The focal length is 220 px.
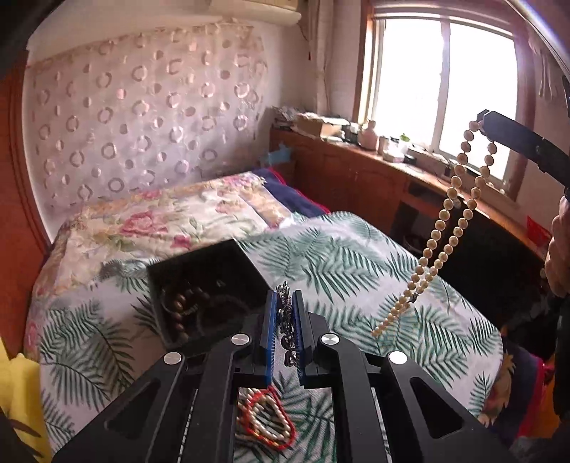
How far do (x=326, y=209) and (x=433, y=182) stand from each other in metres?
0.685

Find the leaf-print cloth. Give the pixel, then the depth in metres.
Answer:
(356,263), 0.366 metres

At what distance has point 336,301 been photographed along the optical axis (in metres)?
0.297

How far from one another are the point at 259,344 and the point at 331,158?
170.4 centimetres

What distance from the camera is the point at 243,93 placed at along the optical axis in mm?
1702

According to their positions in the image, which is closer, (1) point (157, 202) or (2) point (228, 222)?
(2) point (228, 222)

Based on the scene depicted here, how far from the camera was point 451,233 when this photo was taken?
63.2cm

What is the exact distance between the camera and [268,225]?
971mm

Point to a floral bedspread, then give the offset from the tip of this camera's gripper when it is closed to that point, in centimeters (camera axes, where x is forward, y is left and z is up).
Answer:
(160, 220), offset (82.0, 61.2, 14.0)

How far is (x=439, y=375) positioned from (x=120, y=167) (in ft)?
7.292

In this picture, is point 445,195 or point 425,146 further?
point 425,146

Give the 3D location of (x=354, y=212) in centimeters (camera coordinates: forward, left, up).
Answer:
(156.3, -52.1, 22.0)

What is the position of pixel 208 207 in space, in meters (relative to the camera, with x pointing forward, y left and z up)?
(1.091, 0.396, 0.183)

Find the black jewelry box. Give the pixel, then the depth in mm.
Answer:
[203, 284], 290 mm

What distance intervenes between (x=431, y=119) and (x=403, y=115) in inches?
10.61

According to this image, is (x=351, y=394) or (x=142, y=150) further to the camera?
(x=142, y=150)

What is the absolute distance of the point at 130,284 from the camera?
281 millimetres

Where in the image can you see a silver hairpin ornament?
[285,322]

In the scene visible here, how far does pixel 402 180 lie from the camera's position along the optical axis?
3.819ft

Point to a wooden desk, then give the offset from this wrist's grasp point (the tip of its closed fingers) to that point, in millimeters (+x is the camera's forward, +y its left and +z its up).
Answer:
(374, 167), offset (1172, -595, 529)

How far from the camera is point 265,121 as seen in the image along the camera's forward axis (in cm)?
202.1

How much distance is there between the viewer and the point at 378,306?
11.50 inches
